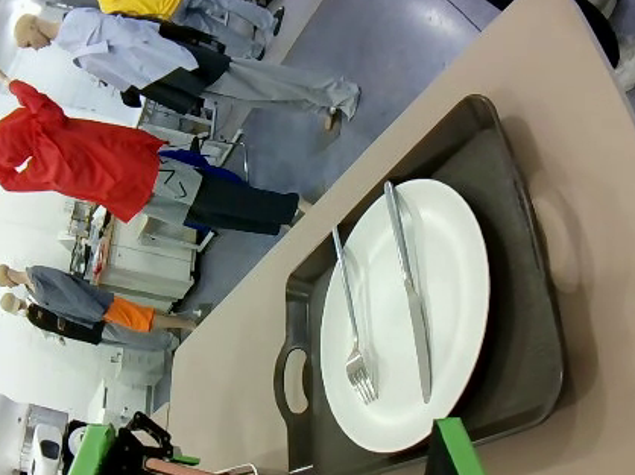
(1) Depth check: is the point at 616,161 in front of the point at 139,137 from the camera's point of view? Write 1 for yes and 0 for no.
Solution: 1
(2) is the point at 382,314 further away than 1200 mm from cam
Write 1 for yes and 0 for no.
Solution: 0
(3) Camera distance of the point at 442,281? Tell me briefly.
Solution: The distance between the lens and the point at 442,281 is 469 mm.
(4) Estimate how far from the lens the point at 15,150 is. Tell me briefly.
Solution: From the viewpoint of this photo, the point at 15,150 is 2226 mm away.
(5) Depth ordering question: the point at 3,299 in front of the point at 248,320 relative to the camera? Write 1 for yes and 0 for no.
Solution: 0
